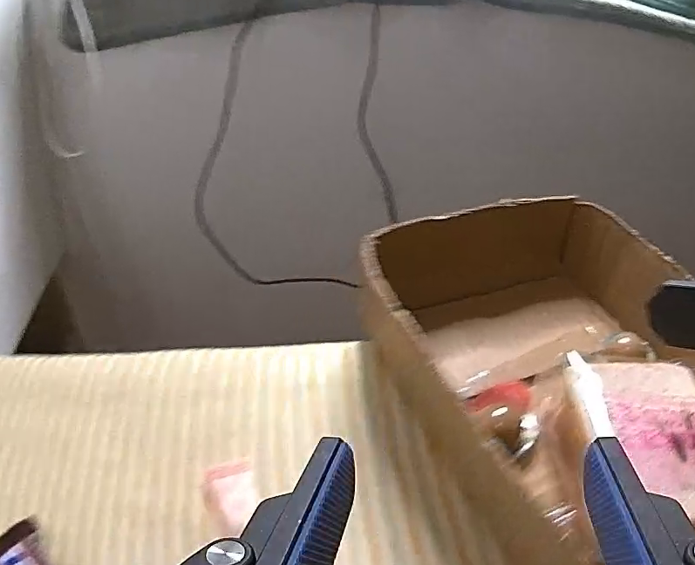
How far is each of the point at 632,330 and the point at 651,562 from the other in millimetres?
289

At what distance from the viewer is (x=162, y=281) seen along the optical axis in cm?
64.7

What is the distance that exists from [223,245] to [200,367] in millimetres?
333

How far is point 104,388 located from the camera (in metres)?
0.29

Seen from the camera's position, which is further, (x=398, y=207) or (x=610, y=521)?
(x=398, y=207)

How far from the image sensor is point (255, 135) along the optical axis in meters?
0.55

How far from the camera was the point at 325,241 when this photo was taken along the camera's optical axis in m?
0.63

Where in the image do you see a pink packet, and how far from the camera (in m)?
[228,486], 0.239 m

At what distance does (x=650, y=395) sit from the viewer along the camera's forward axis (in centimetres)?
23.2

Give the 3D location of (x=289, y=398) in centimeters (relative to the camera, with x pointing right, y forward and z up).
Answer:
(-3.3, 28.8, -6.2)

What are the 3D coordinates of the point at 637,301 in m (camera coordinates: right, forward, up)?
(0.186, 0.311, -0.011)

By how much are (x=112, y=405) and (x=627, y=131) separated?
1.997 ft

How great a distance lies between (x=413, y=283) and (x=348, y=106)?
11.18 inches

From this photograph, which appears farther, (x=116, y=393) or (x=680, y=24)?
(x=680, y=24)

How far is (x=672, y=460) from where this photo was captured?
20.1 centimetres

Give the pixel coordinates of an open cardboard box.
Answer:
[409, 332]

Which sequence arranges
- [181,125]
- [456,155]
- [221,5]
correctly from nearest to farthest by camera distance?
[221,5], [181,125], [456,155]

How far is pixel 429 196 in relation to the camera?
24.25 inches

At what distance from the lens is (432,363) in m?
0.22
